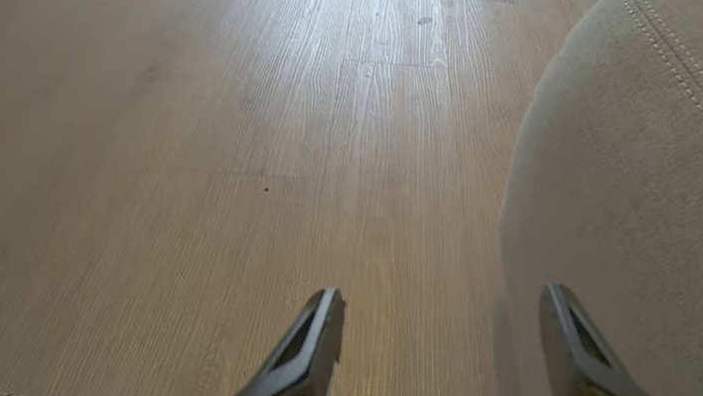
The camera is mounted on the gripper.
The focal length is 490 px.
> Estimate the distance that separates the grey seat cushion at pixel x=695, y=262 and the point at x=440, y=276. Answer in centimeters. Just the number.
38
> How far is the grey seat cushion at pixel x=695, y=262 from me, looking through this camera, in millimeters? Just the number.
162
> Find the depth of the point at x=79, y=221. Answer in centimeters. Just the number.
61
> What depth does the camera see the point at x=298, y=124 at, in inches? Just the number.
29
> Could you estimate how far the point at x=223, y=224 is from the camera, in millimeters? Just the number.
597
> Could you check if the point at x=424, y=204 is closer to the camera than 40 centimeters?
No
